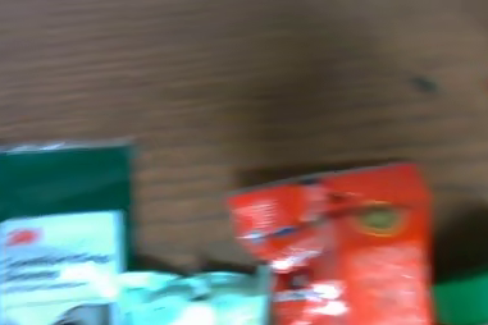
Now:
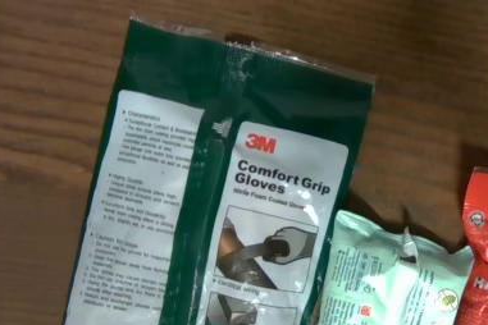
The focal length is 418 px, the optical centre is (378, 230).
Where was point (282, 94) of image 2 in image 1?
[35, 183]
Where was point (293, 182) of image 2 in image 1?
[68, 262]
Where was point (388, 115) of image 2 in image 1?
[154, 169]
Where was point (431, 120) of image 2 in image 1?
[197, 160]
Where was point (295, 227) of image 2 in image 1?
[83, 305]
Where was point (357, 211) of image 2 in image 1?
[150, 268]
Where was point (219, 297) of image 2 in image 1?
out of view
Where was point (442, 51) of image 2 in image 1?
[187, 95]
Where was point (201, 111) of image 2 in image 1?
out of view
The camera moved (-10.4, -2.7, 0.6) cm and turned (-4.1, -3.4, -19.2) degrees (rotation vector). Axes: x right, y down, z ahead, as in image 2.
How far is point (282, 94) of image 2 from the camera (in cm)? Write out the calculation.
Match in image 1: (35, 183)
Lens distortion: too large to triangulate
Estimated depth ≈ 23.2 cm
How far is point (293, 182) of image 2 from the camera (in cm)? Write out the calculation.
Match in image 1: (68, 262)
Lens distortion: small
Without the rotation = (68, 262) rotated by (4.1, 3.4, 19.2) degrees = (114, 136)
Disparity in x = 114 - 293 = -179 px
Pixels from centre = 114 - 378 = -264 px
Depth = (focal length * move right - pixels from centre * move ahead) / disparity = (418 * (-10.4) - (-264) * 0.6) / (-179) = (-4347.2 - (-158.4)) / (-179) = -4188.8 / (-179) = 23.4 cm
